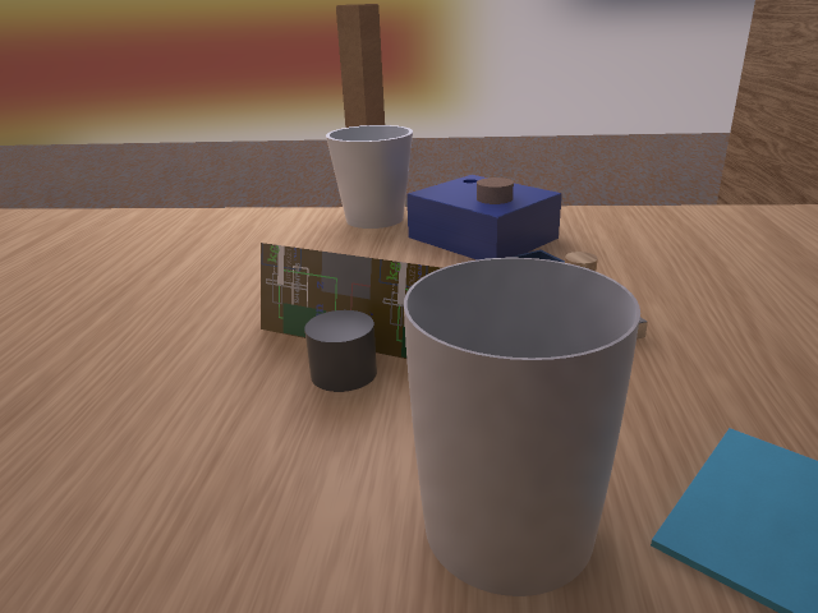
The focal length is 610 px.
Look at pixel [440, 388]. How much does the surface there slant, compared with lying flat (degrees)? 88 degrees
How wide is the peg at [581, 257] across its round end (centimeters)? 1.8 cm
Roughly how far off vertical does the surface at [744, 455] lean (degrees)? 90 degrees
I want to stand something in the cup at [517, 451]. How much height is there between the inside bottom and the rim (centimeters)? 8.6 cm
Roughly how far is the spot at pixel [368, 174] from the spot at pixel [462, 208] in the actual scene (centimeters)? 9.6 cm
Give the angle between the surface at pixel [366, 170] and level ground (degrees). 82 degrees
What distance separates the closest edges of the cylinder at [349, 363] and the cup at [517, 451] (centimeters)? 7.8 cm
